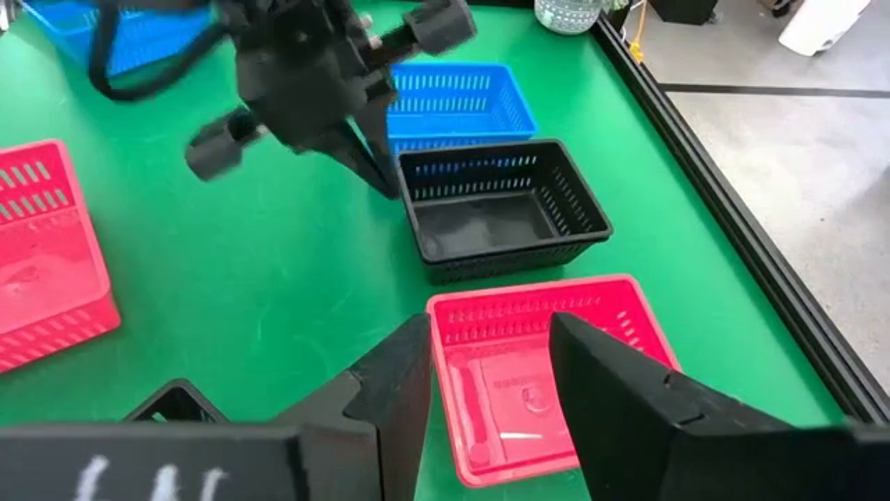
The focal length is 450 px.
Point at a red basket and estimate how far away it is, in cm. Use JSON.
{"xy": [38, 287], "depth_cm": 31.1}
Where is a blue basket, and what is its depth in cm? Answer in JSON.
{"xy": [156, 35], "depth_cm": 45.4}
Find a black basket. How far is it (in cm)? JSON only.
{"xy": [505, 213], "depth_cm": 41.1}
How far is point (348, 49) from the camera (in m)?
0.199
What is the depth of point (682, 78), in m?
2.246
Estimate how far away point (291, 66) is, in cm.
20.2
